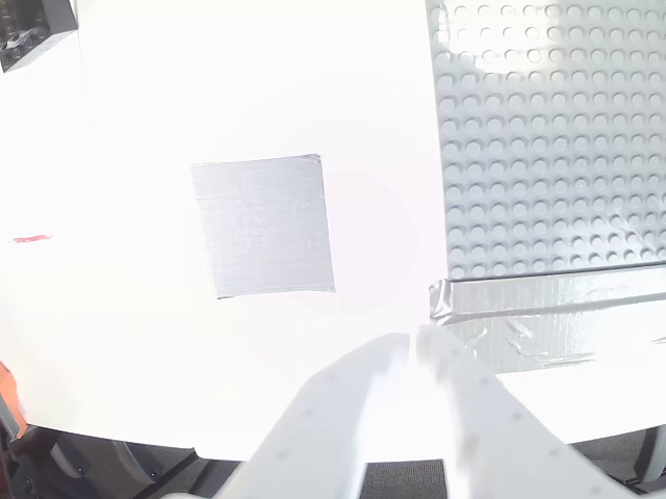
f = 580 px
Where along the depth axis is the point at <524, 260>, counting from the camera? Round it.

roughly 22 cm

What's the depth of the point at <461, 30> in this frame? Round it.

roughly 18 cm

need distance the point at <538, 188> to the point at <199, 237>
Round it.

roughly 13 cm

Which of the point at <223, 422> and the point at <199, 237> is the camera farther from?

the point at <223, 422>

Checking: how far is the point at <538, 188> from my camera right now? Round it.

roughly 20 cm

